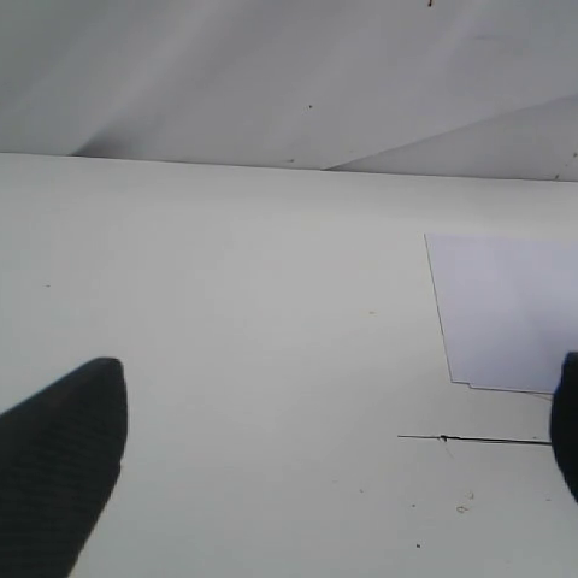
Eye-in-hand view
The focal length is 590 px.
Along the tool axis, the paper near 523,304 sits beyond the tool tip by 34.5 centimetres.
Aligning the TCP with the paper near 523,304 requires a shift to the right.
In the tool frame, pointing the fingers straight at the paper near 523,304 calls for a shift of 15.1 centimetres to the right and 13.2 centimetres down.
